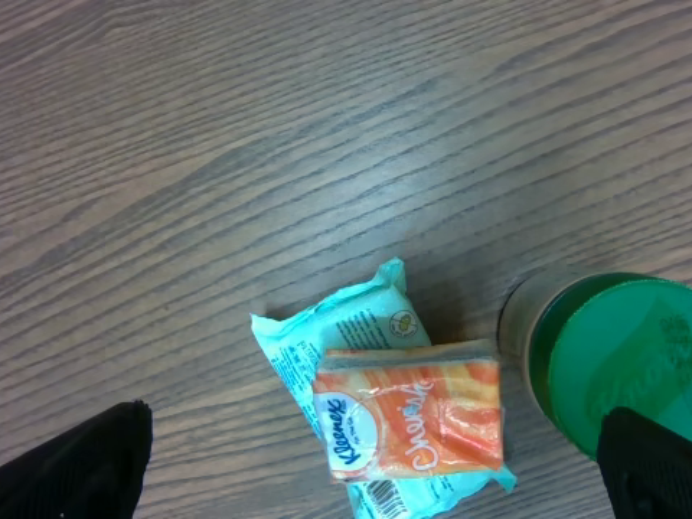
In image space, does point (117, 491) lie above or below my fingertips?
Below.
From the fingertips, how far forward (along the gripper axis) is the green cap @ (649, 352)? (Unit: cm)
Approx. 5.2 cm.
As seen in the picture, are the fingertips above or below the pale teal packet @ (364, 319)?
Below.
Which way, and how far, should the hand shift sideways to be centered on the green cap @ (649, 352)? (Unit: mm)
Right 87 mm.
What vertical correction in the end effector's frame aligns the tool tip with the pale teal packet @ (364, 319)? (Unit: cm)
Down 3.9 cm.
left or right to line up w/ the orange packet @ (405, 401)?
Right.
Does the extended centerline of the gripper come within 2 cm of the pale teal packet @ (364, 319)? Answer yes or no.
No.
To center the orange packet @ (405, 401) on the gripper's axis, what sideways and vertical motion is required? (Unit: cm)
Right 1.0 cm / down 5.2 cm.
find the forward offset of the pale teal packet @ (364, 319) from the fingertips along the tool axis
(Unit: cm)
Approx. 10.5 cm.
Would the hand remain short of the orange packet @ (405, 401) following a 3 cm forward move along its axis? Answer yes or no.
Yes.
